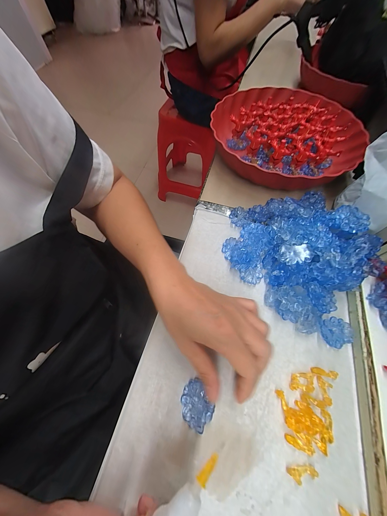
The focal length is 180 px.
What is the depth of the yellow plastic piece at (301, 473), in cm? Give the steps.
Edge pixels: (287, 473), (318, 473)
Real size ~ 2.6 cm
Size in pixels = 318 - 287 = 31 px
Depth = focal length * real size / size in pixels = 180 * 2.6 / 31 = 15.1 cm
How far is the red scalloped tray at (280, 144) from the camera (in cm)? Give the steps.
Edge pixels: (210, 127), (368, 136)
Real size ~ 27.7 cm
Size in pixels = sqrt((368 - 210)**2 + (136 - 127)**2) = 158 px
Depth = focal length * real size / size in pixels = 180 * 27.7 / 158 = 31.6 cm
